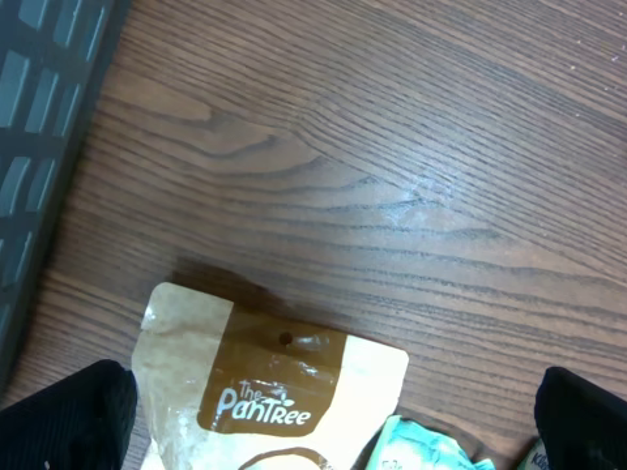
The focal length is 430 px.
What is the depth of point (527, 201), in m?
0.259
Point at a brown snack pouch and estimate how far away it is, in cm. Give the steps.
Position in the image: (269, 389)
Edges: (132, 366), (372, 434)
Apparent span = sqrt((372 - 132)**2 + (434 - 366)**2) = 249 px
Real span ~ 14.2 cm
Depth = focal length * real span / apparent span = 430 * 14.2 / 249 = 24.5 cm
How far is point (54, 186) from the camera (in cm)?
20.3
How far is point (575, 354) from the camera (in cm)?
27.2
